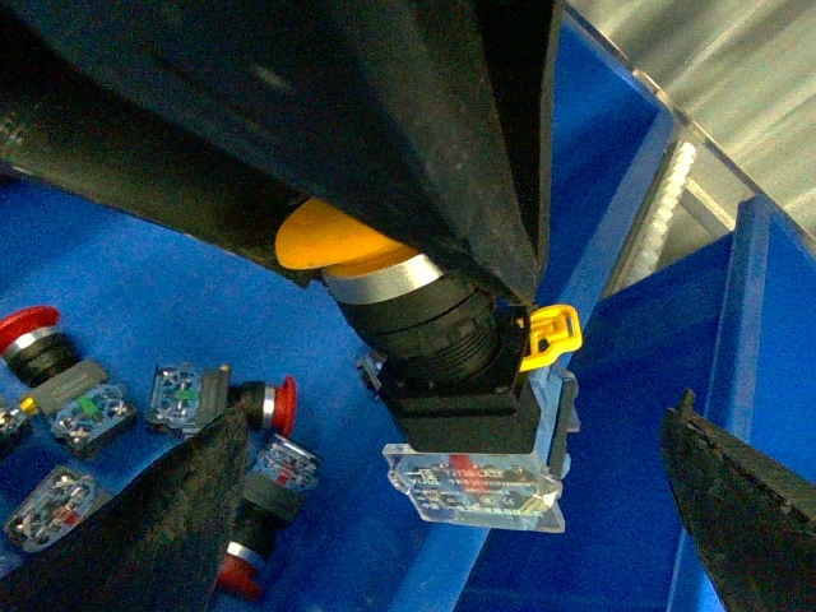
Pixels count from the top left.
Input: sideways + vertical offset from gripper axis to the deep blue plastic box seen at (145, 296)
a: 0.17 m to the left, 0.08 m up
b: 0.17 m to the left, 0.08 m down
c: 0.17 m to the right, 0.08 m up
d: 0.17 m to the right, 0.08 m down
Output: b
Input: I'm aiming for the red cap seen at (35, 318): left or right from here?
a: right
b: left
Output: b
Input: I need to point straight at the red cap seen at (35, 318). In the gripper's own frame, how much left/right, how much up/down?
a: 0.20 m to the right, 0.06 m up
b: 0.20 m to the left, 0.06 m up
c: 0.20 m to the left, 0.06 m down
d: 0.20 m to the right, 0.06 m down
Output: c
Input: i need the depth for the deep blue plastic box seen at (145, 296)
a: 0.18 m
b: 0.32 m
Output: b
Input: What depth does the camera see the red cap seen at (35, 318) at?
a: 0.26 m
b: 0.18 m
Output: a
